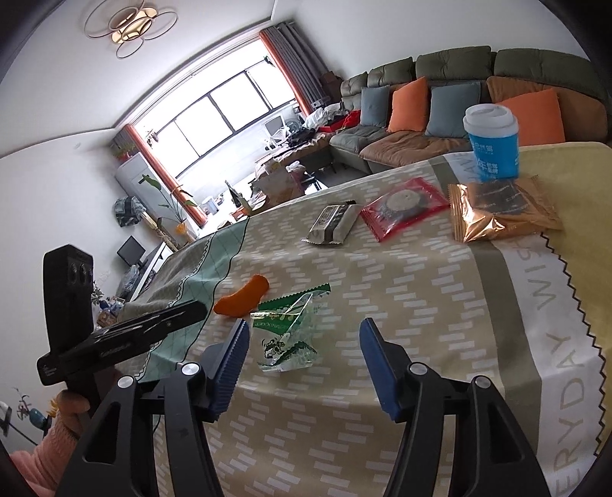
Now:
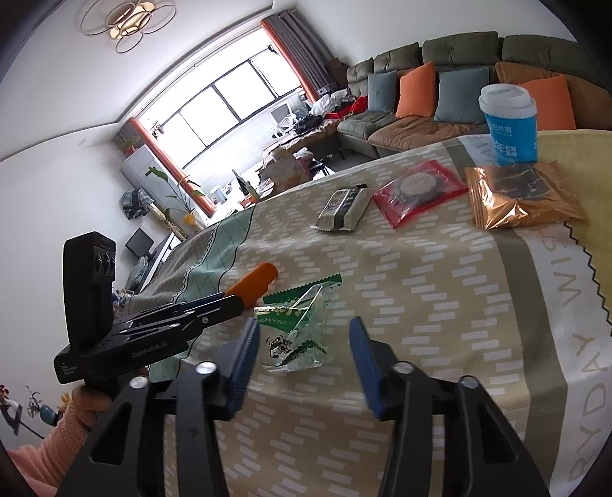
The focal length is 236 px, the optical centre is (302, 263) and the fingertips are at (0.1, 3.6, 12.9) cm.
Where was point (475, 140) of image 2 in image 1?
[460, 157]
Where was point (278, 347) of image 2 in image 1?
[272, 348]
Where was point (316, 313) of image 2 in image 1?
[307, 318]
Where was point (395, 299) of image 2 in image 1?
[379, 306]
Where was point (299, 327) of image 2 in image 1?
[292, 330]
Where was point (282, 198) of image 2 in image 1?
[275, 213]
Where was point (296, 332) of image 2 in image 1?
[289, 335]
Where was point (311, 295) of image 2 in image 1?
[302, 302]
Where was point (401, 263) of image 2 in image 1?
[385, 274]
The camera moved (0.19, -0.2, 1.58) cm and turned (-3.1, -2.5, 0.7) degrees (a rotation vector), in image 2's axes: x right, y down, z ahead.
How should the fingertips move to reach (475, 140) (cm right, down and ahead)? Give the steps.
In image 1: (460, 157)
Lens distortion: too large to triangulate
Estimated depth ≈ 18.4 cm
Right of the camera ≈ 19.6 cm
Down from the camera ≈ -13.9 cm
From the fingertips = (right, down, depth) - fingertips = (19.6, -13.9, 18.4) - (0.1, 3.6, 12.9) = (19.5, -17.5, 5.5) cm
Between the fingers? no
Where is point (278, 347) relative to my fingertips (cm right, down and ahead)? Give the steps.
In image 1: (272, 348)
Lens distortion: small
Without the rotation = (272, 348) rotated by (3.1, 2.5, -0.7) degrees = (284, 334)
Shift in y = 334 - 347 = -13 px
Pixels from centre = 334 - 263 = 71 px
Depth = (focal length * move down - pixels from centre * move ahead) / shift = (236 * (-0.2) - 71 * 1.58) / (-13) = (-47.2 - 112.18) / (-13) = -159.38 / (-13) = 12.3 cm
Right of the camera ≈ -1.3 cm
Down from the camera ≈ 4.6 cm
From the fingertips = (right, down, depth) - fingertips = (-1.3, 4.6, 12.3) - (0.1, 3.6, 12.9) = (-1.4, 1.0, -0.6) cm
Between the fingers? yes
